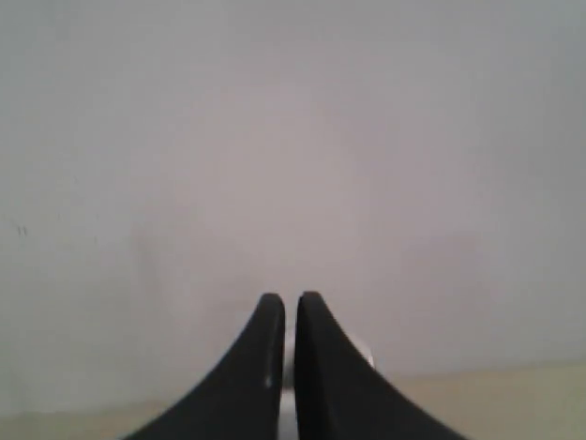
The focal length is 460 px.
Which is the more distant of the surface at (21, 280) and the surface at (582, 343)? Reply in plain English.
Of the two, the surface at (21, 280) and the surface at (582, 343), the farther is the surface at (21, 280).
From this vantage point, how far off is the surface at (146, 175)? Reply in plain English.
Looking through the camera, the surface at (146, 175) is about 61.6 centimeters away.
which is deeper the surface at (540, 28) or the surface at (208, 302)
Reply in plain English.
Of the surface at (540, 28) and the surface at (208, 302), the more remote from the camera is the surface at (208, 302).
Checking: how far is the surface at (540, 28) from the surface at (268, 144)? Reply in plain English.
The distance of the surface at (540, 28) from the surface at (268, 144) is about 32.8 centimeters.
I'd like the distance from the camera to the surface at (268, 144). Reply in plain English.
The distance between the lens and the surface at (268, 144) is 57.8 centimeters.
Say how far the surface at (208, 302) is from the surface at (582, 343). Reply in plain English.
Measured in 3D, the distance from the surface at (208, 302) to the surface at (582, 343) is 49.2 centimeters.
